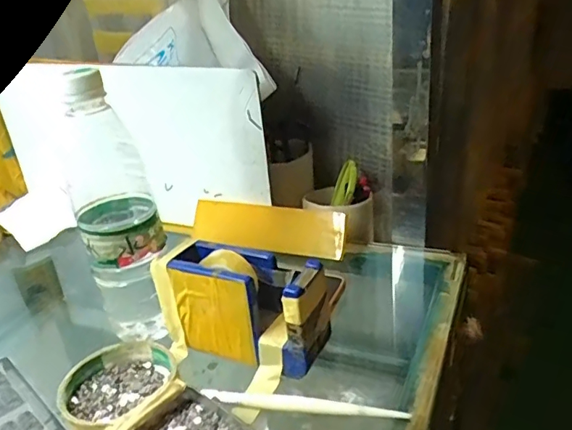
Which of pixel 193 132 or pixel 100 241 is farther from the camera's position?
pixel 193 132

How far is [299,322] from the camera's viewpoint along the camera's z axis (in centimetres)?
35.2

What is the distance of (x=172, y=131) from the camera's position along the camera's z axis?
600 mm

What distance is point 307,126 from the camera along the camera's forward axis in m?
0.67

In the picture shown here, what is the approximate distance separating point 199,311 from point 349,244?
0.22 metres

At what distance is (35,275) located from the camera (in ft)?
2.71

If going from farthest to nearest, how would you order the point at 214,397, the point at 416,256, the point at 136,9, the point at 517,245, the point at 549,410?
the point at 517,245 > the point at 136,9 > the point at 416,256 > the point at 549,410 > the point at 214,397

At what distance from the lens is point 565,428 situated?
18.10 inches

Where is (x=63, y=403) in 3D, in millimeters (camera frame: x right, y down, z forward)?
(-158, 134, 360)

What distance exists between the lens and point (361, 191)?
0.61m

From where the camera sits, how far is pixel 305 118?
0.67m

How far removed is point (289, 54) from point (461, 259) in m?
0.34

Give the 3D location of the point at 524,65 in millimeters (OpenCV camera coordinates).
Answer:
(317, -199, 674)

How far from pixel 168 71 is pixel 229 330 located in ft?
1.01

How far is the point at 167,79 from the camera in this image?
56.4 cm

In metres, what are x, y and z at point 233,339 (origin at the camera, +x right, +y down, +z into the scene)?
(-0.041, 0.097, 0.394)

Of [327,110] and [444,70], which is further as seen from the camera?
[327,110]

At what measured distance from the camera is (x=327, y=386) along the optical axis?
606mm

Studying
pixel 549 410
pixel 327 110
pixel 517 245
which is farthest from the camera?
pixel 517 245

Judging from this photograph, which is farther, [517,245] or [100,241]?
[517,245]

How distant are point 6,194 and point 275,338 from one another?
58.4 centimetres

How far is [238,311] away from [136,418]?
9.9cm

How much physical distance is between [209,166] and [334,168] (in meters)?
0.17
